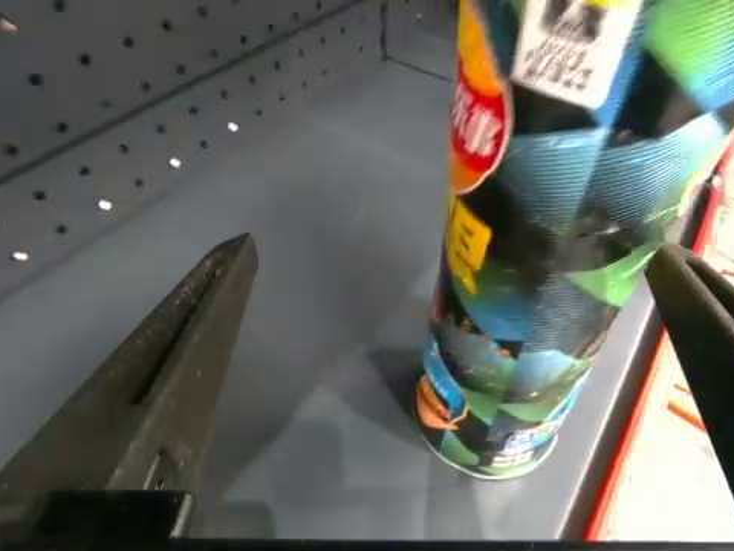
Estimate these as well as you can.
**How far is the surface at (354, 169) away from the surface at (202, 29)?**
0.118m

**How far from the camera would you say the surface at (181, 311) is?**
0.097m

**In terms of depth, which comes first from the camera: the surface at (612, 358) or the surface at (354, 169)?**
The surface at (612, 358)

